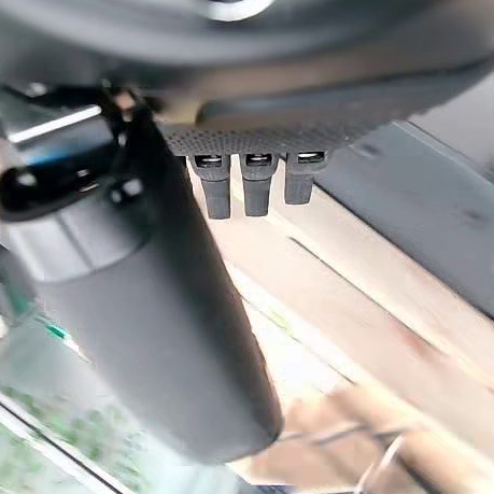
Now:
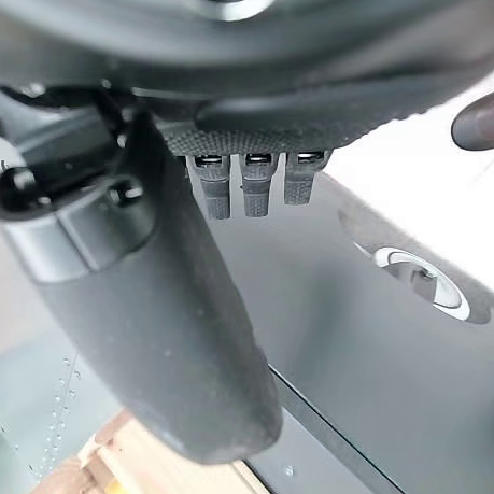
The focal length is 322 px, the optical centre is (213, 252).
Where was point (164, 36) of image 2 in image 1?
on the gripper
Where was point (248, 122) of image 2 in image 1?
on the gripper
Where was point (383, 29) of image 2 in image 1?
on the gripper
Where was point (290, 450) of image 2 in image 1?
hidden
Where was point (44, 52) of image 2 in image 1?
on the gripper
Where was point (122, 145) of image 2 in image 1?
on the gripper
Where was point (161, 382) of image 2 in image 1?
moved
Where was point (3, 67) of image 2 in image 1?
on the gripper
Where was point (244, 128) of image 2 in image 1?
on the gripper
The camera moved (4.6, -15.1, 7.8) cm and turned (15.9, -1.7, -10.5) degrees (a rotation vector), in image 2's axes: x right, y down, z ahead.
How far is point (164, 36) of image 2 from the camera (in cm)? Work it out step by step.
In image 1: it moves with the camera, so can't triangulate
Depth: about 4.4 cm
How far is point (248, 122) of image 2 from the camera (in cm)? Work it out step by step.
In image 1: it moves with the camera, so can't triangulate
Depth: about 6.6 cm
